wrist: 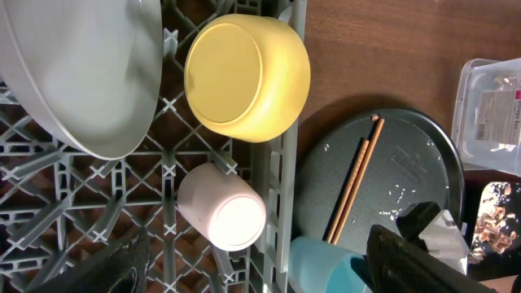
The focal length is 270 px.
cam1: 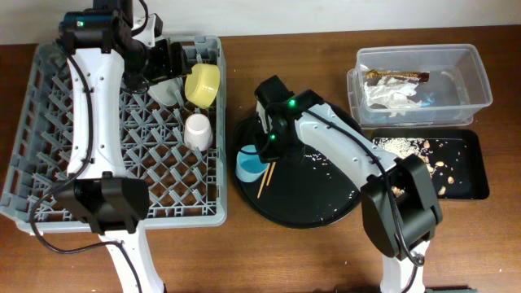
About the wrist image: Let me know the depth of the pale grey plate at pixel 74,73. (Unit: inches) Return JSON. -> {"result_in": 6.3}
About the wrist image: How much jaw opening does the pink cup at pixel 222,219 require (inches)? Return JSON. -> {"result_in": 2.4}
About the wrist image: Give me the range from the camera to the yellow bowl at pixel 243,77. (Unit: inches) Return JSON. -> {"result_in": 8.1}
